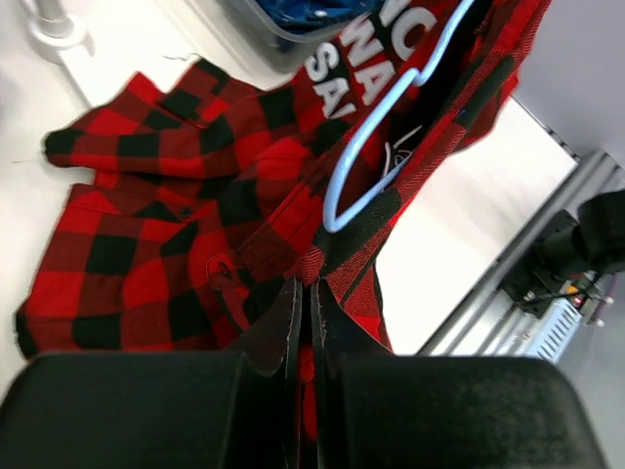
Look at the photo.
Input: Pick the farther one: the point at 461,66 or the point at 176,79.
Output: the point at 176,79
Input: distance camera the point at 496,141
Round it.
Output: 62 centimeters
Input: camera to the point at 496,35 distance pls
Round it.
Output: 15 centimeters
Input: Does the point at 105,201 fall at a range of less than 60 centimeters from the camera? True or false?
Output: true
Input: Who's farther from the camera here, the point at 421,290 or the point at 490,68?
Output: the point at 421,290
